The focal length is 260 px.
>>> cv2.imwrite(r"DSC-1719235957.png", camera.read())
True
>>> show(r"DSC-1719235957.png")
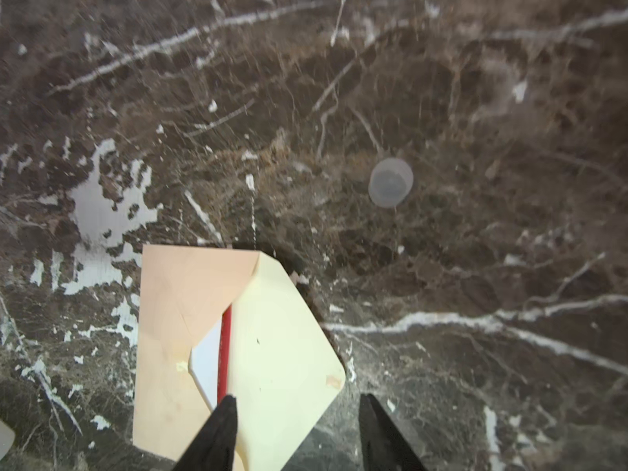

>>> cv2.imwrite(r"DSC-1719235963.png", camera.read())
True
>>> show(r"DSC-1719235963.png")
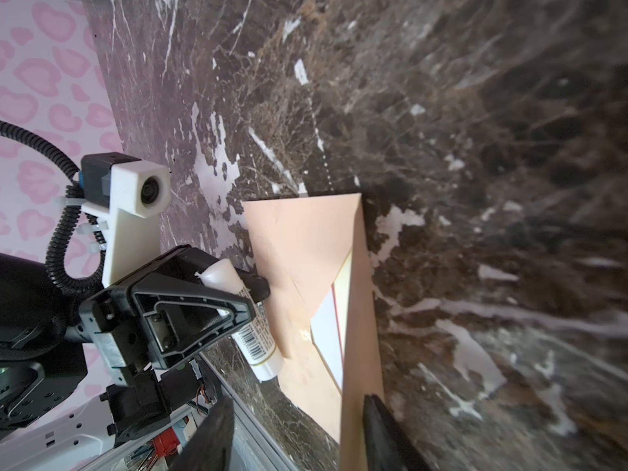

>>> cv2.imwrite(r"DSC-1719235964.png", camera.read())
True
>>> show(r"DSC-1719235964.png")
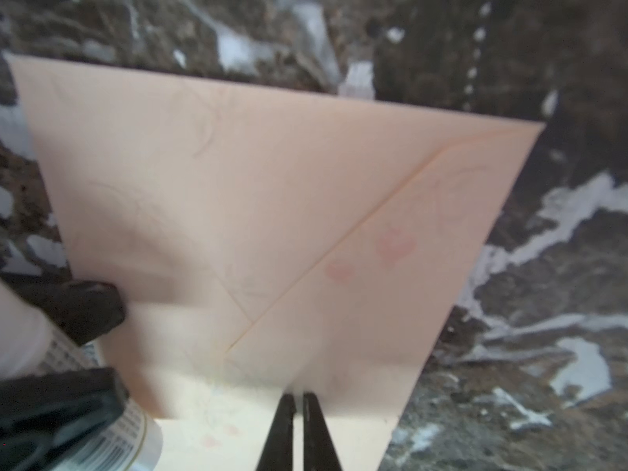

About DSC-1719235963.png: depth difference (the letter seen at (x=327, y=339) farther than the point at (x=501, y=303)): 7cm
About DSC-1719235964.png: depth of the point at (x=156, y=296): 8cm
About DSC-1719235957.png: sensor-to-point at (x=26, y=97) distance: 25cm
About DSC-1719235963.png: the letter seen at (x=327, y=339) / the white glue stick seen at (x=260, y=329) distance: 6cm
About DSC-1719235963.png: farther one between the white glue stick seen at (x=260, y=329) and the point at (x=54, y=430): The point at (x=54, y=430)
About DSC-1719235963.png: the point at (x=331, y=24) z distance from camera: 11cm
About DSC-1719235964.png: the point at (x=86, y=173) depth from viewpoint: 6cm
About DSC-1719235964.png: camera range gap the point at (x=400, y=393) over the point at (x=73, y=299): 2cm
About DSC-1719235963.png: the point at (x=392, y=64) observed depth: 9cm
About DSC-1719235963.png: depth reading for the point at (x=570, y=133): 7cm
